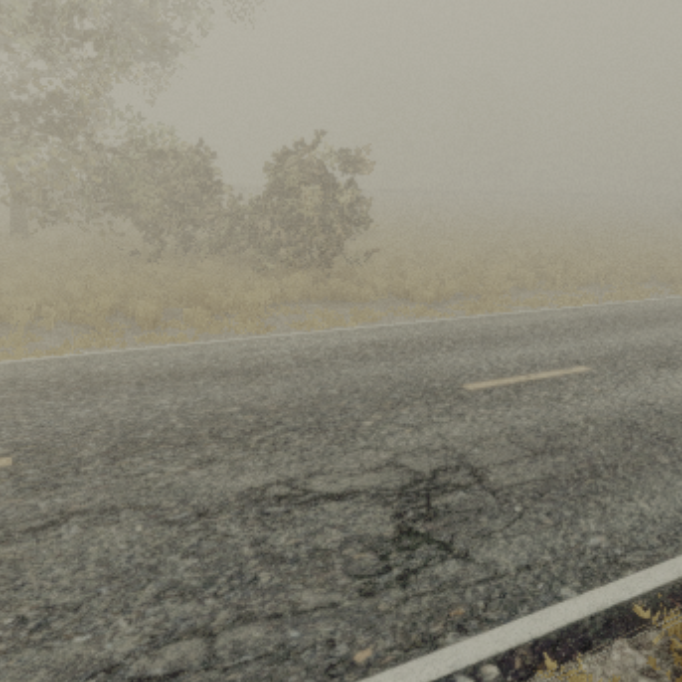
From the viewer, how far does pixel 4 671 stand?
3.82 meters

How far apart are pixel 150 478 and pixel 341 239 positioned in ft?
34.9

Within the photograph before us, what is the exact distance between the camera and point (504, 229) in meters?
27.6

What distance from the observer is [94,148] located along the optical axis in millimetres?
16192

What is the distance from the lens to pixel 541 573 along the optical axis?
4.78 m

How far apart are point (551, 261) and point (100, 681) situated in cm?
1747

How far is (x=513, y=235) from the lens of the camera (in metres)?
26.6

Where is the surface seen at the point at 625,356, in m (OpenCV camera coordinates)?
(4.48, 0.23, 9.81)

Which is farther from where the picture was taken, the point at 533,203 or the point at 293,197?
the point at 533,203

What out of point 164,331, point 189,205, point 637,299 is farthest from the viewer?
point 189,205

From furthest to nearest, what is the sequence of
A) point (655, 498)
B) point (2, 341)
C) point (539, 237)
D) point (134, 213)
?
point (539, 237) → point (134, 213) → point (2, 341) → point (655, 498)

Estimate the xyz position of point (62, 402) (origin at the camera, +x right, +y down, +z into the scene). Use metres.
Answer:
(-3.18, 0.68, 7.51)

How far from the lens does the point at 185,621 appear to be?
4.21 m

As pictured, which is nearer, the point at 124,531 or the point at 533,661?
the point at 533,661

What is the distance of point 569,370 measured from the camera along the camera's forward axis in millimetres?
9059

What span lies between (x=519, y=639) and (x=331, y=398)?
404cm

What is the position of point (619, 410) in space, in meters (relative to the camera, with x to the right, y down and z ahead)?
(3.43, 0.84, 7.69)

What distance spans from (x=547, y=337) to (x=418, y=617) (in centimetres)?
752

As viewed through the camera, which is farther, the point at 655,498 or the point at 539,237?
the point at 539,237

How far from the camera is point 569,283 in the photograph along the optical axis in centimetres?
1703

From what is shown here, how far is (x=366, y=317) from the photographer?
12.5 m

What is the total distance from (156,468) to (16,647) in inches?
85.0

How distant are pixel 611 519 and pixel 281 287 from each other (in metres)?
10.1
